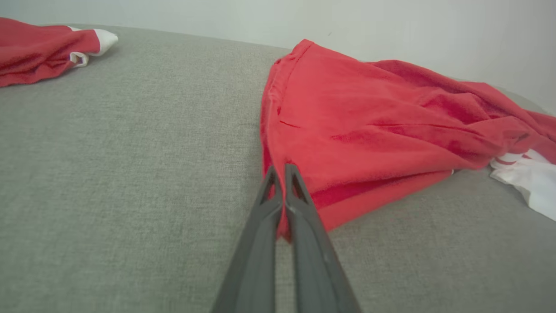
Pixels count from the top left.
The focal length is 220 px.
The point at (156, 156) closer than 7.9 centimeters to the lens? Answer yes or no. no
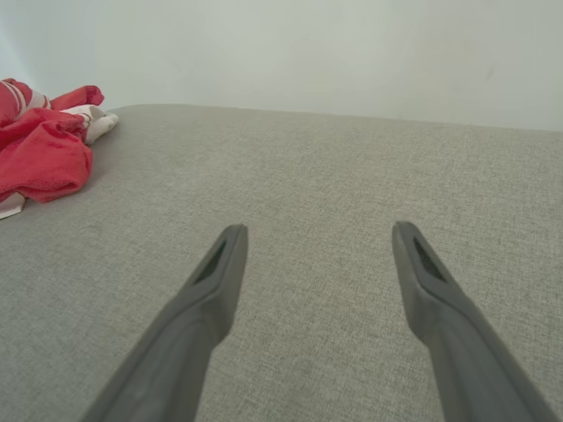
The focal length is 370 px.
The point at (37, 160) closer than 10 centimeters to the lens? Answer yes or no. no
